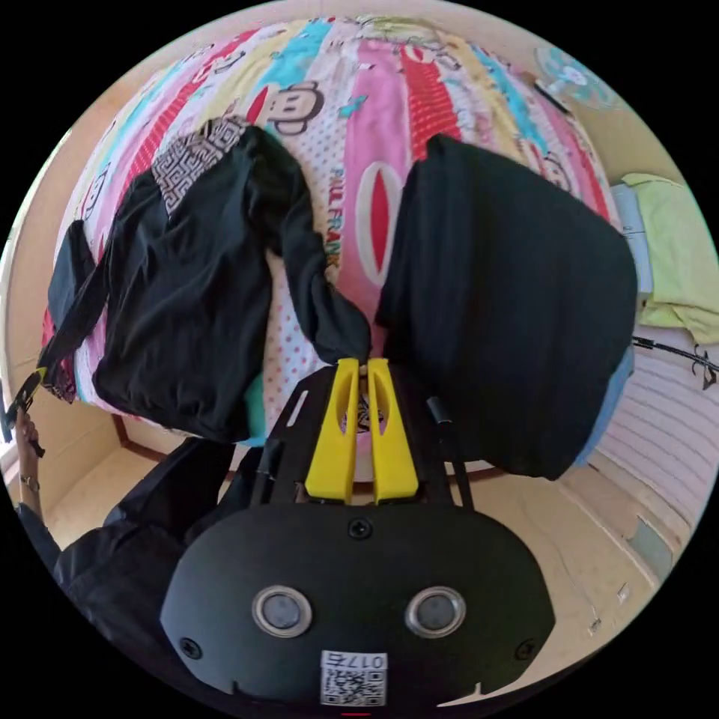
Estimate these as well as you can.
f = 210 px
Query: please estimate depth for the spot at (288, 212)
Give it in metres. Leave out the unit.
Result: 0.257
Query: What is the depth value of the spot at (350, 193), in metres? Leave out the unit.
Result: 0.270
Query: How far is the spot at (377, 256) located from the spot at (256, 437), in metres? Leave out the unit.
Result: 0.356
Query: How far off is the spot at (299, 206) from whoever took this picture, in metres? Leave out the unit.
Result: 0.254
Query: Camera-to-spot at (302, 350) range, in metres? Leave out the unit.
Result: 0.310
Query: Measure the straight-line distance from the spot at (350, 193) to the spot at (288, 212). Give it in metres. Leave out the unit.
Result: 0.103
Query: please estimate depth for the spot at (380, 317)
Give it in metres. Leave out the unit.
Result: 0.294
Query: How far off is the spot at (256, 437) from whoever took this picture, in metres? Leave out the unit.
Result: 0.328
